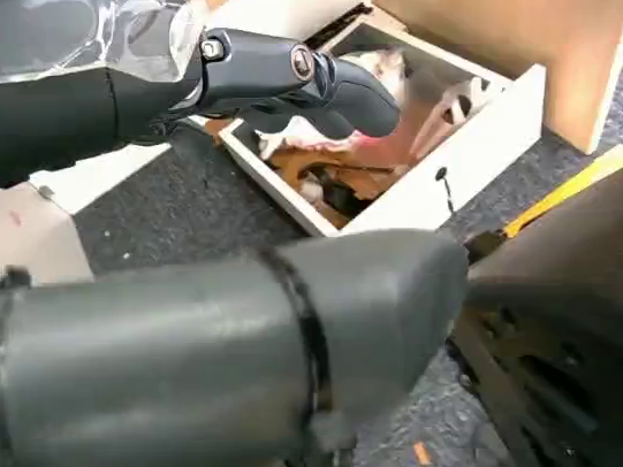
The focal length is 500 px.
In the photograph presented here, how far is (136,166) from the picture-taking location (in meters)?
1.070

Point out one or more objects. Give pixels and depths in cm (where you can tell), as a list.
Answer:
- clear glossy cover [12, 22]
- tan panel [518, 29]: 73.8 cm
- open white-rimmed box [472, 155]: 72.7 cm

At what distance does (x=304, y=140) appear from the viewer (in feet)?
2.879

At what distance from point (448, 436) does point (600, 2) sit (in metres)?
0.548

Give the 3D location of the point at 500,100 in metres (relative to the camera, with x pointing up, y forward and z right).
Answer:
(0.181, 0.695, 0.255)

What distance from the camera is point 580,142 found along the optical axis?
0.774 metres

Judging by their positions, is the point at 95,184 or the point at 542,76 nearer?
the point at 542,76

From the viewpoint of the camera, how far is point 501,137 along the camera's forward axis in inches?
29.39

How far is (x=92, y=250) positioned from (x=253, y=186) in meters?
0.366

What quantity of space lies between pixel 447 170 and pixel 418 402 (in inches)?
12.58

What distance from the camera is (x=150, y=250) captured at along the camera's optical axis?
3.074 ft

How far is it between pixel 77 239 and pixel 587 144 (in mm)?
943

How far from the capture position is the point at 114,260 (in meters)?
0.952

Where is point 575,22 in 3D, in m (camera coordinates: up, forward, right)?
(0.264, 0.643, 0.328)

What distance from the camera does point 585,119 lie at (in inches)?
28.87

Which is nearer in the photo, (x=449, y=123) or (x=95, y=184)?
(x=449, y=123)

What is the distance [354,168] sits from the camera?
0.826 meters
